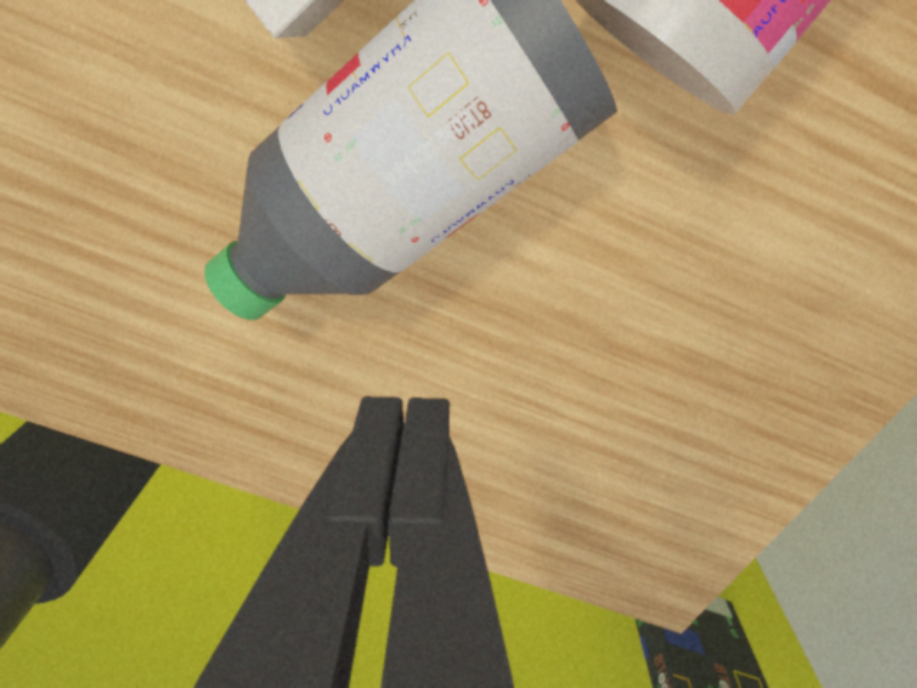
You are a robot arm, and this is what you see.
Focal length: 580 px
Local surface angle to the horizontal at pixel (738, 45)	20 deg
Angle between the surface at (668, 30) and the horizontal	11 deg
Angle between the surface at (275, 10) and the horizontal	0 deg
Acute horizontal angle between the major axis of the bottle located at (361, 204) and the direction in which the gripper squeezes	39 deg
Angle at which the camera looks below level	61 deg
